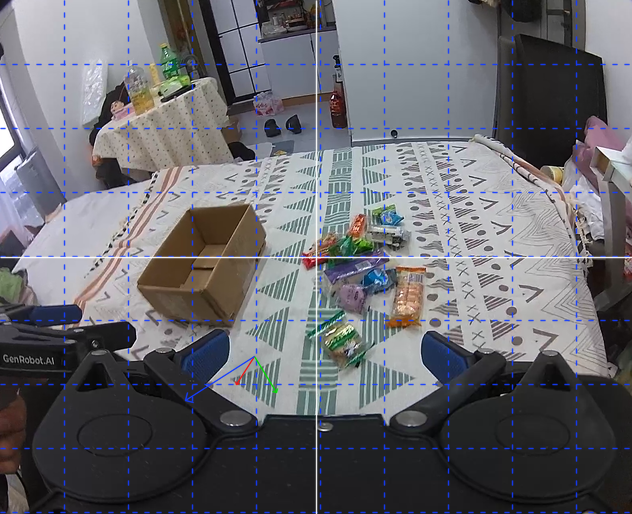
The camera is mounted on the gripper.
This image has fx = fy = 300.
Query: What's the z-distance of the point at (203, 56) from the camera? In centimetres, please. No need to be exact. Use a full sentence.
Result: In camera coordinates, the point at (203, 56) has a depth of 276 cm.
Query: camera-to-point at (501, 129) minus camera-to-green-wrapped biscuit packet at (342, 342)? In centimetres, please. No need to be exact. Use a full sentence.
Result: Subtracting the depth of the green-wrapped biscuit packet at (342, 342) from that of the point at (501, 129) gives 32 cm.
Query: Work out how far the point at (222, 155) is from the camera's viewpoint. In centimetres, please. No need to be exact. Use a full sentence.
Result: The picture puts the point at (222, 155) at a depth of 119 cm.
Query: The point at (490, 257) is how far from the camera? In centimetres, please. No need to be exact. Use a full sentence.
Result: The point at (490, 257) is at a depth of 46 cm.
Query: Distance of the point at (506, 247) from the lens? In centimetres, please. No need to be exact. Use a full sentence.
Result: The camera depth at the point at (506, 247) is 47 cm.
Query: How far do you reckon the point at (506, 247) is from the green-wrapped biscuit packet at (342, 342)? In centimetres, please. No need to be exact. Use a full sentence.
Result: Going straight from the point at (506, 247) to the green-wrapped biscuit packet at (342, 342) covers 35 cm.
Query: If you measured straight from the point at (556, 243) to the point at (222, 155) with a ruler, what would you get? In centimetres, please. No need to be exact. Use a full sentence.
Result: The distance from the point at (556, 243) to the point at (222, 155) is 121 cm.
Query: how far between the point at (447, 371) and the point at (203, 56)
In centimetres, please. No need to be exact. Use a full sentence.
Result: The point at (447, 371) and the point at (203, 56) sit about 386 cm from each other.
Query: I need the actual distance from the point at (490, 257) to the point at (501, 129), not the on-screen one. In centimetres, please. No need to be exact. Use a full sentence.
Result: The real-world distance between the point at (490, 257) and the point at (501, 129) is approximately 52 cm.
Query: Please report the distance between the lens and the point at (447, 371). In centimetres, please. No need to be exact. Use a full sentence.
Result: From the lens, the point at (447, 371) is about 10 cm away.
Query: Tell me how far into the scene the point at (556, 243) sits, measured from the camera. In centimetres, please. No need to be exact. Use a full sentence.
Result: By my estimate, the point at (556, 243) is 41 cm from the camera.
